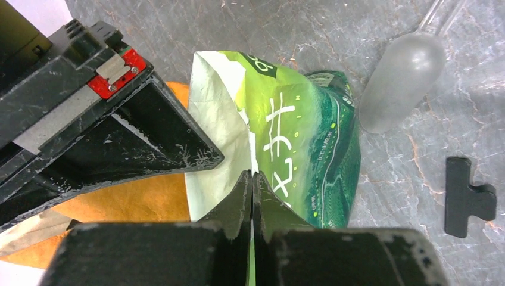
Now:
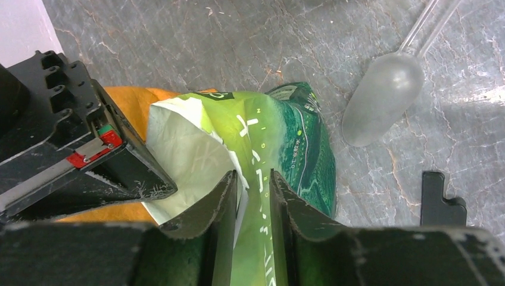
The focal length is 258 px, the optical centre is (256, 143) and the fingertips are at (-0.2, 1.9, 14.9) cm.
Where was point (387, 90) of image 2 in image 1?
[406, 72]
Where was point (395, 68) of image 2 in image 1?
[414, 49]
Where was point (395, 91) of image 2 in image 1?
[414, 72]
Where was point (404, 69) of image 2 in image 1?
[423, 49]
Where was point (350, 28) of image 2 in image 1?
[365, 10]
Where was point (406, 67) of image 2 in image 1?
[426, 47]
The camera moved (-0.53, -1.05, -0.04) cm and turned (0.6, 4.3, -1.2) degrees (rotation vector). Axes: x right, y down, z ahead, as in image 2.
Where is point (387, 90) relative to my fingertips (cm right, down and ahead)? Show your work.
Match in image 1: (406, 72)
Lens distortion: small
Without the rotation = (406, 72) rotated by (-0.6, -4.3, 1.2) degrees = (382, 80)
Shift in y = 80 - 90 = -10 px
Pixels from centre = 80 - 143 = -63 px
Depth = (focal length * move down - pixels from centre * move ahead) / shift = (258 * (-1.05) - (-63) * (-0.04)) / (-10) = (-270.9 - 2.52) / (-10) = -273.42 / (-10) = 27.3 cm
Right of the camera: about 14.0 cm
Down from the camera: about -5.7 cm
Offset = (right, down, depth) - fingertips = (14.0, -5.7, 27.3) - (-0.2, 1.9, 14.9) = (14.2, -7.6, 12.4) cm
Is that point where the fingertips would close? no
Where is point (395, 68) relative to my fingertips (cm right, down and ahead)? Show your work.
Match in image 1: (414, 49)
Lens distortion: small
Without the rotation = (414, 49) rotated by (-0.6, -4.3, 1.2) degrees = (390, 59)
Shift in y = 59 - 68 = -9 px, too small to triangulate
Estimated depth: about 26.3 cm
Right of the camera = (x - centre x) * depth / focal length = (395 - 256) * 26.3 / 258 = 14.2 cm
Down from the camera = (y - centre y) * depth / focal length = (68 - 143) * 26.3 / 258 = -7.6 cm
Offset = (right, down, depth) - fingertips = (14.2, -7.6, 26.3) - (-0.2, 1.9, 14.9) = (14.4, -9.5, 11.4) cm
Is that point where the fingertips would close? no
